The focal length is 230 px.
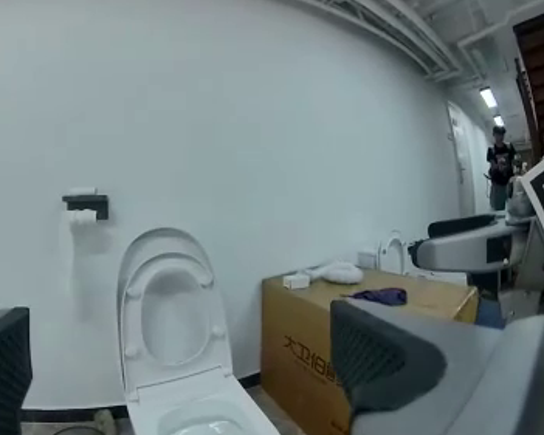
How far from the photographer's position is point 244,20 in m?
1.14

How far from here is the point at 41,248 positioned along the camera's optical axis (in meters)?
0.60

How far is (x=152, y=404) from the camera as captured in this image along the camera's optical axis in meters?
0.55

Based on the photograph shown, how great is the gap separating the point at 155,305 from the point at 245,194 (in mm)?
658

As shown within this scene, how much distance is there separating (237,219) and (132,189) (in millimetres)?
505

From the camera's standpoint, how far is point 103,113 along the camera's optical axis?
0.73 m

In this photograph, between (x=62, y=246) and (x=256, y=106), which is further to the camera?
(x=256, y=106)

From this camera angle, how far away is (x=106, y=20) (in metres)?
0.69

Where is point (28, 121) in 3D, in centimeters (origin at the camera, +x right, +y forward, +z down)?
(-92.5, 54.2, -38.4)

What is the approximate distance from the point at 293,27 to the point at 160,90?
1114 millimetres

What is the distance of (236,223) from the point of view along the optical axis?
1.11 m

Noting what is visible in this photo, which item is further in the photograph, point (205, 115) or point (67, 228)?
point (205, 115)

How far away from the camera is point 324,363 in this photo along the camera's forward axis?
843 millimetres

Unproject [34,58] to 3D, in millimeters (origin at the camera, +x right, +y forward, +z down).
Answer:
(-949, 518, -701)

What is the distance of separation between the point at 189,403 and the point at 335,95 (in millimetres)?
1841

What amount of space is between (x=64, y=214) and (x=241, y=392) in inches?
34.95

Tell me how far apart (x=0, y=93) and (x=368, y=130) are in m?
2.24

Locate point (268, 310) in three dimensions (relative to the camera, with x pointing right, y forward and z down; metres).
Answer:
(0.000, 1.150, 0.456)

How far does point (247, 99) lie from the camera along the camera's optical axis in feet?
3.75

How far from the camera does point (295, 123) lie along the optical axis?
4.367 ft

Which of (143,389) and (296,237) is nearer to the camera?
(143,389)
